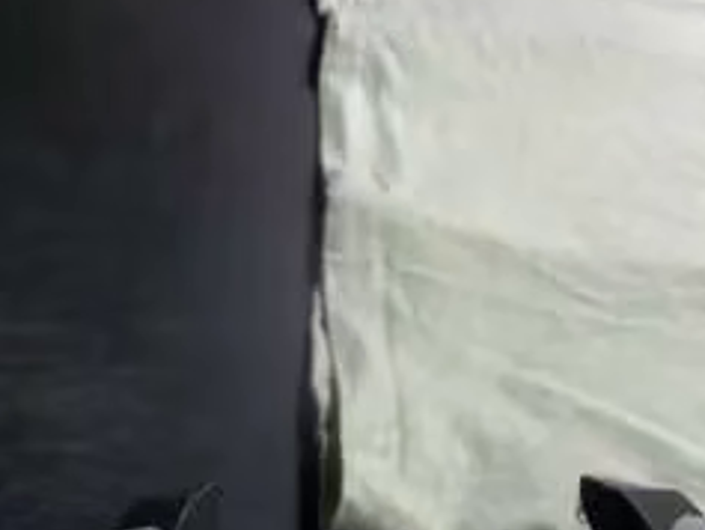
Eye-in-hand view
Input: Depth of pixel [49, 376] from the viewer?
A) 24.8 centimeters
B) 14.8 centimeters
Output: A
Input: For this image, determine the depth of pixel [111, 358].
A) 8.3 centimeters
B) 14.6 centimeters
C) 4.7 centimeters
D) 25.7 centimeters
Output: D
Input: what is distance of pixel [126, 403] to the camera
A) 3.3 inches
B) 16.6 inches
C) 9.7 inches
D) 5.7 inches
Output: C
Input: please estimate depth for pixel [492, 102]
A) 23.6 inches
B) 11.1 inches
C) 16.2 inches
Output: C
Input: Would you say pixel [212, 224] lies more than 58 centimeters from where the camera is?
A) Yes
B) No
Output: B
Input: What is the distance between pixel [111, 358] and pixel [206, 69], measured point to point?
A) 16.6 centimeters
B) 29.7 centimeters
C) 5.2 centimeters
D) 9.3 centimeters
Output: A
